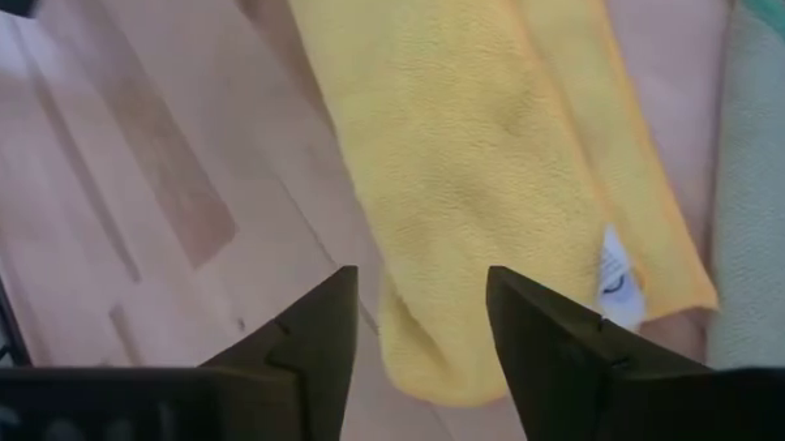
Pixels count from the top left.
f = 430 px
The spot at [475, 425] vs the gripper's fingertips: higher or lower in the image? Lower
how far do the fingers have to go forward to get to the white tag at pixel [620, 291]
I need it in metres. 0.054 m
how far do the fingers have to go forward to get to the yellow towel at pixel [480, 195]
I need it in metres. 0.084 m
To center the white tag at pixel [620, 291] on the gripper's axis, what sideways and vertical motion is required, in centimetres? Right 8.6 cm / down 3.6 cm
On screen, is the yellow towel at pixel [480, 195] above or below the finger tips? Above
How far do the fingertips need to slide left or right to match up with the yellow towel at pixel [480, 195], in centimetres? Right 3.3 cm
